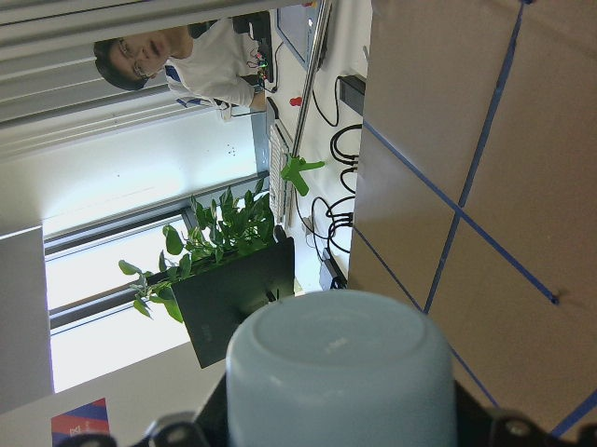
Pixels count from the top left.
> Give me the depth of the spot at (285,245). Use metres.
1.099 metres
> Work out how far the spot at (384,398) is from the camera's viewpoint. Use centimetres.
9.3 centimetres
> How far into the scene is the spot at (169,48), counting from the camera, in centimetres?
145.5 centimetres
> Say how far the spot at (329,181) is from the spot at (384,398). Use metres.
1.022 metres
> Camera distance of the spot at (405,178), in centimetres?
65.0 centimetres
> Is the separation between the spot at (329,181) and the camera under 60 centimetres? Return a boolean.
False
